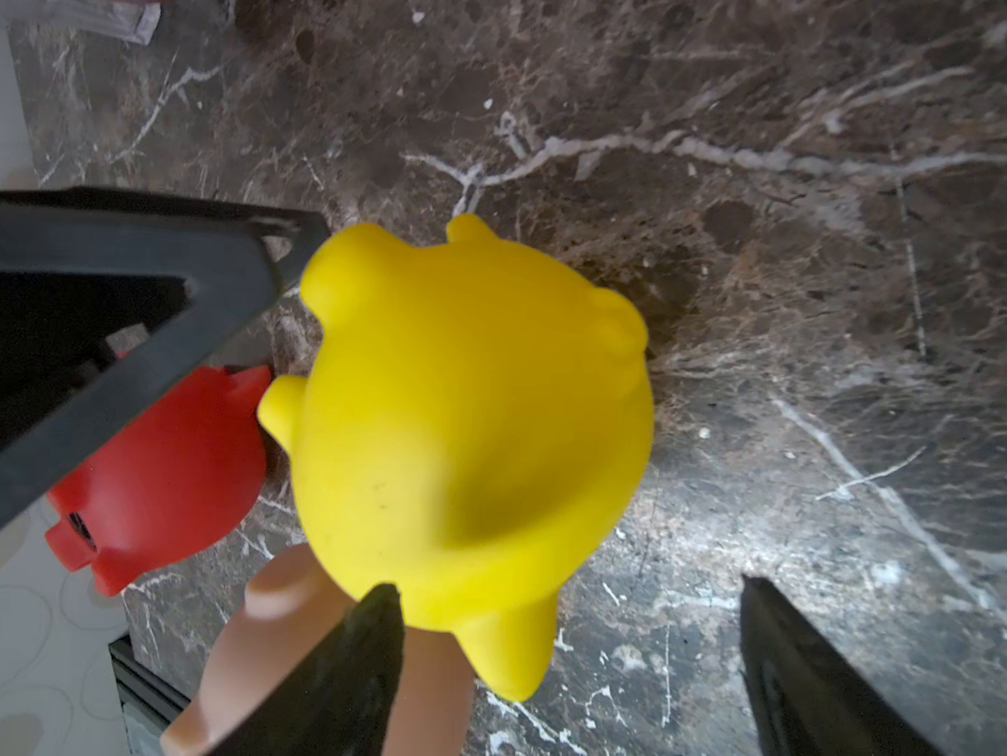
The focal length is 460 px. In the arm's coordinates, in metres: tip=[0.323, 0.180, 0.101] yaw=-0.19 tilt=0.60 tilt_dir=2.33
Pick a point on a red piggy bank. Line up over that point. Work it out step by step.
Red piggy bank: at (161, 493)
Spot straight below the gripper: (690, 460)
Offset right in the image ~ -0.265 m
Offset up in the image ~ -0.046 m
Image right, in the arm's axes = (cos(yaw), sin(yaw)) = (cos(-0.19), sin(-0.19)) = (0.982, -0.189)
Image up, in the arm's axes = (-sin(yaw), cos(yaw)) = (0.189, 0.982)
Move = offset right * image right + offset up * image up = -0.265 * (0.982, -0.189) + (-0.046) * (0.189, 0.982) = (-0.269, 0.005) m
Target = tip + move = (0.323, 0.180) + (-0.269, 0.005) = (0.054, 0.185) m
Length of the move = sqrt((-0.269)**2 + 0.005**2) = 0.269 m
Lined up already (within 0.02 m)? 0.269 >= 0.02, so no
